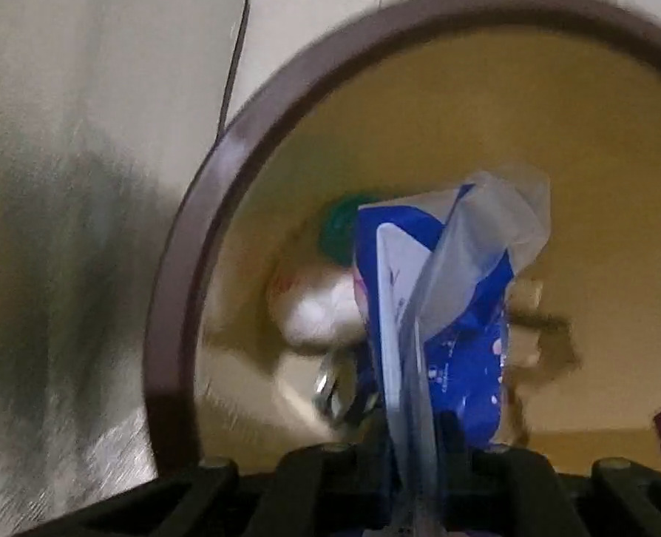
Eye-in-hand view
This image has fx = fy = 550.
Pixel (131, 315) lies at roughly 38.8 centimeters from the camera.
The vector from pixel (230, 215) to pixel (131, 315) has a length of 28.0 centimeters.
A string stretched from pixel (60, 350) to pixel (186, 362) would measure 18.0 centimeters.
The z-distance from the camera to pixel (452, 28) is 14.8 centimeters.
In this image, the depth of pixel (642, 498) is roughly 7.2 centimeters.
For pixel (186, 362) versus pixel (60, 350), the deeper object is pixel (60, 350).
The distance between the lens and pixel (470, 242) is 13.6 centimeters.
